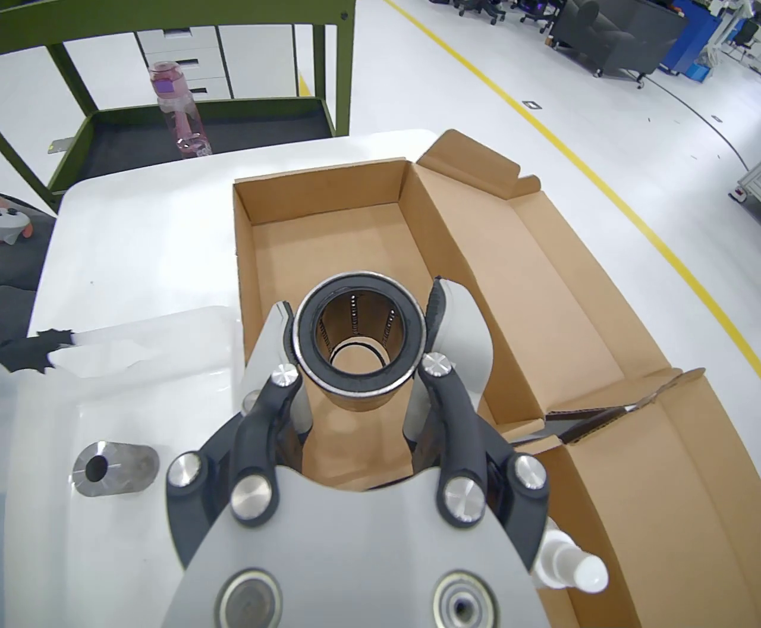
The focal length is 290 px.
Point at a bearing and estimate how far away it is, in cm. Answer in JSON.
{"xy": [358, 380], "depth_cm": 10.1}
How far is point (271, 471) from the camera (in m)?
0.06
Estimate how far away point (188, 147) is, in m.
0.68
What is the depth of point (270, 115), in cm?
81.4
